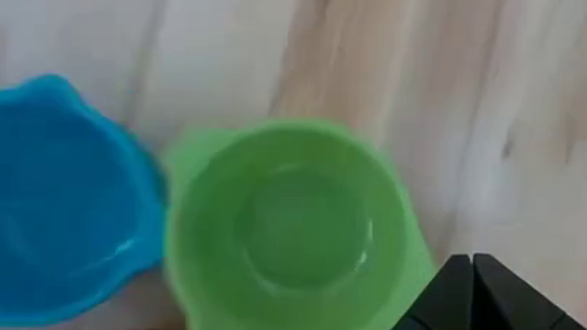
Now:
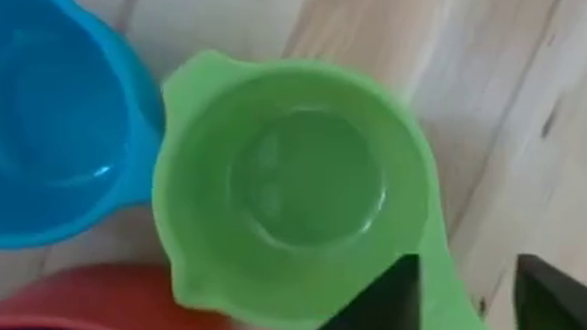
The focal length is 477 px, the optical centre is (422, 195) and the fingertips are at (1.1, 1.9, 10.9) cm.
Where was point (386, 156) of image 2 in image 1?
[365, 196]
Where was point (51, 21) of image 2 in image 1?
[70, 124]
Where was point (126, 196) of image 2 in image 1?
[139, 264]
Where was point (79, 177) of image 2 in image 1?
[94, 258]
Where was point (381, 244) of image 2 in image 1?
[380, 273]
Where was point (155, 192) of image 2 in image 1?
[163, 246]
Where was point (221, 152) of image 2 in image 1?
[219, 212]
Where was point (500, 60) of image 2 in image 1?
[453, 99]
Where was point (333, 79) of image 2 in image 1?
[307, 131]
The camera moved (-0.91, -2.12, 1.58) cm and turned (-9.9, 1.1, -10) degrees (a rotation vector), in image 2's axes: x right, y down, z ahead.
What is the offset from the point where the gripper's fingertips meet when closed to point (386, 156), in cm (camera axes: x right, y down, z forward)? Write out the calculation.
In image 1: (365, 196)
Lens distortion: small
Corrected for the turn = (365, 196) rotated by (9.9, -1.1, 10) degrees = (363, 102)
Parallax in y = 102 - 156 = -54 px
Pixels from centre = 102 - 195 = -93 px
Depth = (focal length * move down - pixels from centre * move ahead) / parallax = (477 * (-2.12) - (-93) * 1.58) / (-54) = (-1011.24 - (-146.94)) / (-54) = -864.3 / (-54) = 16.0 cm
Right of the camera = (x - centre x) * depth / focal length = (386 - 422) * 16.0 / 477 = -1.2 cm
Down from the camera = (y - centre y) * depth / focal length = (156 - 195) * 16.0 / 477 = -1.3 cm
Offset = (right, down, depth) - fingertips = (-1.2, -1.3, 16.0) - (1.1, 1.9, 10.9) = (-2.3, -3.2, 5.1) cm
Would closing now pinch that exact spot? no
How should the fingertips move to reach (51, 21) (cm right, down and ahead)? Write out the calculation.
In image 1: (70, 124)
Lens distortion: small
Corrected for the turn = (70, 124) rotated by (9.9, -1.1, 10) degrees = (62, -31)
Parallax in y = -31 - 21 = -52 px
Pixels from centre = -31 - 195 = -226 px
Depth = (focal length * move down - pixels from centre * move ahead) / parallax = (477 * (-2.12) - (-226) * 1.58) / (-52) = (-1011.24 - (-357.08)) / (-52) = -654.16 / (-52) = 12.6 cm
Right of the camera: about -10.0 cm
Down from the camera: about -4.7 cm
Offset = (right, down, depth) - fingertips = (-10.0, -4.7, 12.6) - (1.1, 1.9, 10.9) = (-11.1, -6.6, 1.7) cm
Would closing now pinch that exact spot? no
